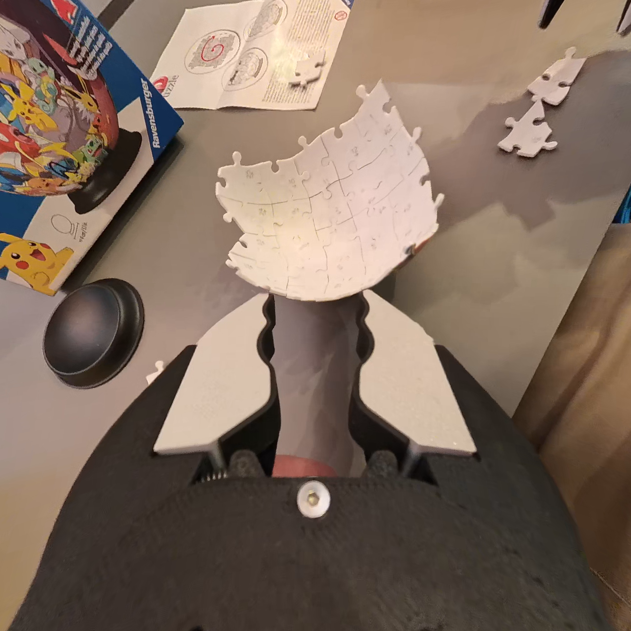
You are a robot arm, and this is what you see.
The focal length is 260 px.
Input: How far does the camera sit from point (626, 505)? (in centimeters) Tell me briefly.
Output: 12.3 cm from the camera.
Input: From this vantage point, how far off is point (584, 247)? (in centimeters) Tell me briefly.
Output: 15.3 cm.
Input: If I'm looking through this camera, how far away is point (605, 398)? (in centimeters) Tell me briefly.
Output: Somewhere near 14.3 cm.
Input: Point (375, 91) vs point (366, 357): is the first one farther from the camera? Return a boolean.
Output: True
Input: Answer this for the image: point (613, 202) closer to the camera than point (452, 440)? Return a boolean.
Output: False
